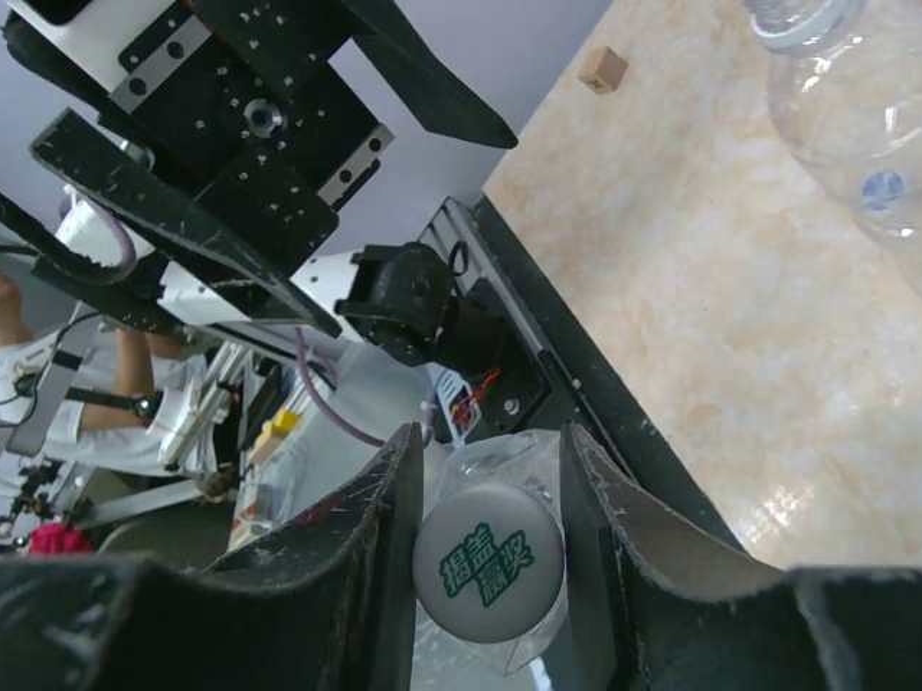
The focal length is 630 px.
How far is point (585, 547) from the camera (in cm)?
10.4
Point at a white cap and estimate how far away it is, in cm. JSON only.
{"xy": [490, 546], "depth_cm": 11.7}
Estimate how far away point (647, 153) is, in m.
0.536
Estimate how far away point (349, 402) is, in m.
0.815
